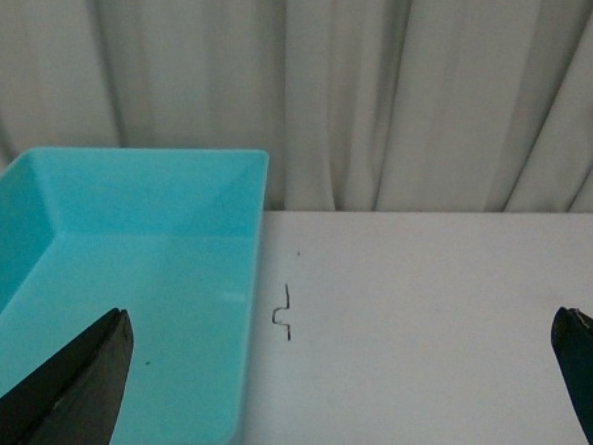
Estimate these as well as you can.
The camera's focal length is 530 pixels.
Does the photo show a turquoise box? yes
